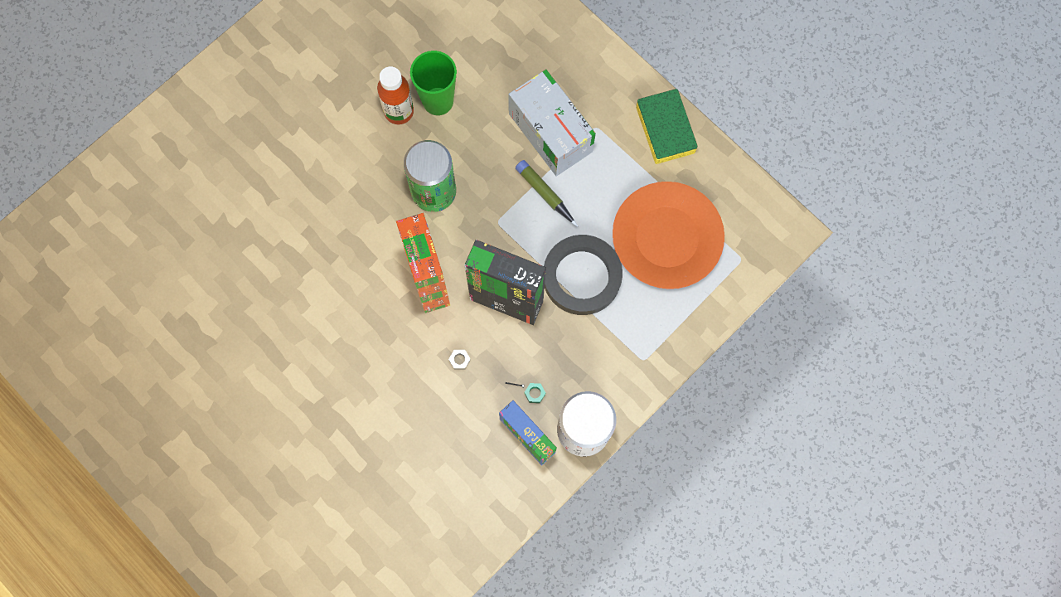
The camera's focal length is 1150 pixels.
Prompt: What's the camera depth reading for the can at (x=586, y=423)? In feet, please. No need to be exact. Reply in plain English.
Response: Maybe 5 feet.

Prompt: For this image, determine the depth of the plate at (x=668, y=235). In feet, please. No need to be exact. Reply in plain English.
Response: It's about 5 feet away.

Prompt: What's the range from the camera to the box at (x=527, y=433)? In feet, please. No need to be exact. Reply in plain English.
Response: 5 feet or so.

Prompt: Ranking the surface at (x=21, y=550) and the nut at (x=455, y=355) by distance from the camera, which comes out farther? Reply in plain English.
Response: That would be the nut at (x=455, y=355).

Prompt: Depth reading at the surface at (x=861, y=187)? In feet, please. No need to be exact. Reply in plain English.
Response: Roughly 8 feet from the viewpoint.

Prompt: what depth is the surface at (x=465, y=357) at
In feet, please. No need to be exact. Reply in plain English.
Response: About 5 feet from the camera.

